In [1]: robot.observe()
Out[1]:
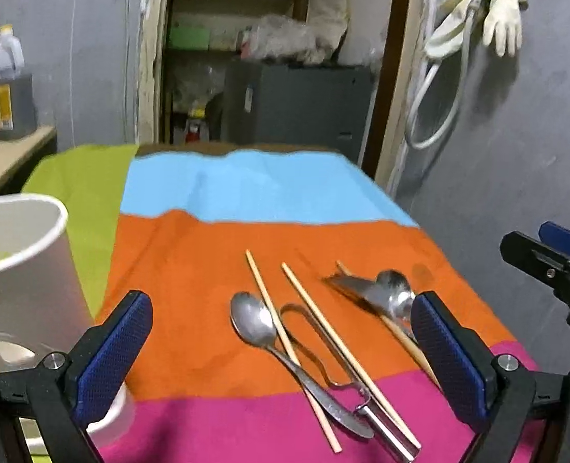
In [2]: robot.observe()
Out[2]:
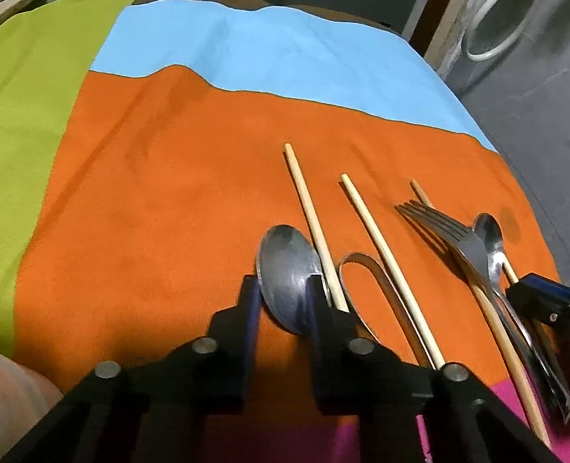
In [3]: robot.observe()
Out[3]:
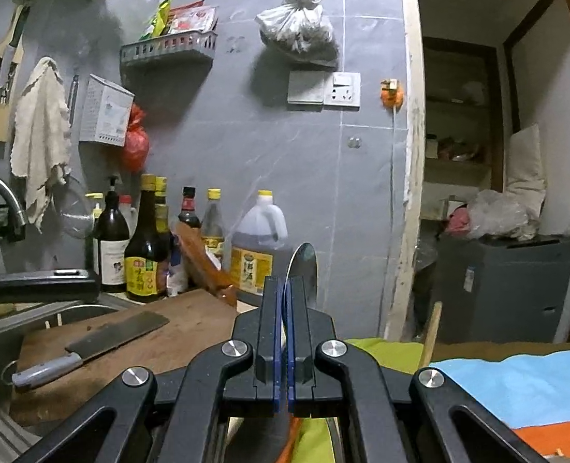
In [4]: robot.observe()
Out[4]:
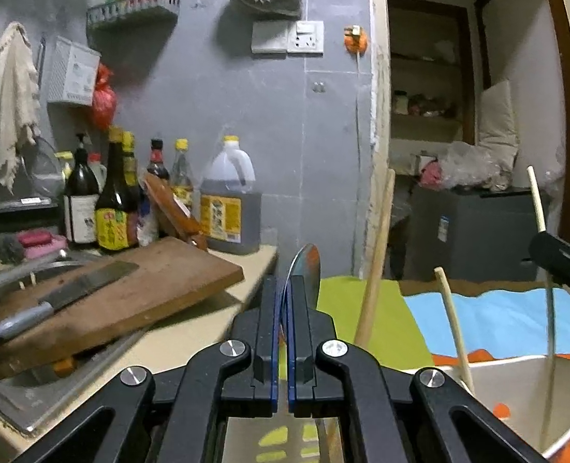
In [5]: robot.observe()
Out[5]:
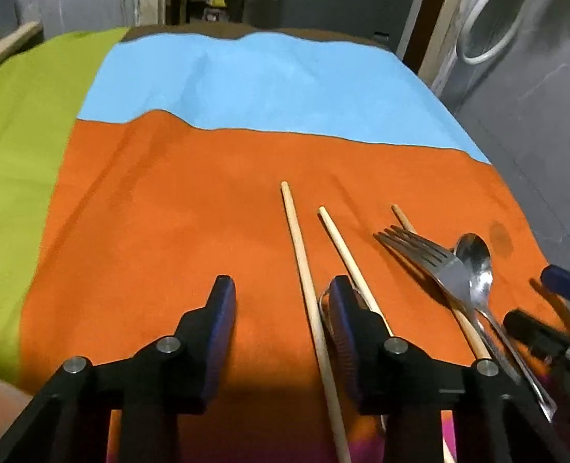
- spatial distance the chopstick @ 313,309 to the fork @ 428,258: 2.7 inches
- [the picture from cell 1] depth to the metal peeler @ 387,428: 6.4 inches
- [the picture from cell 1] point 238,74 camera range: 48.0 inches
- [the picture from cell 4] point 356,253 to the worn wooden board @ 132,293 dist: 20.5 inches
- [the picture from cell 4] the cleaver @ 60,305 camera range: 13.4 inches
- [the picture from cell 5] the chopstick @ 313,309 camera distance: 5.6 inches
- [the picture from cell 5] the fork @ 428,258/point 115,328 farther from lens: the fork @ 428,258
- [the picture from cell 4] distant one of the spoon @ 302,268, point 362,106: point 362,106
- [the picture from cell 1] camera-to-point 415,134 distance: 34.7 inches
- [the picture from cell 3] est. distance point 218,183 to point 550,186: 59.4 inches
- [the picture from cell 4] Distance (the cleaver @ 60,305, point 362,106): 27.5 inches
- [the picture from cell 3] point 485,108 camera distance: 65.8 inches
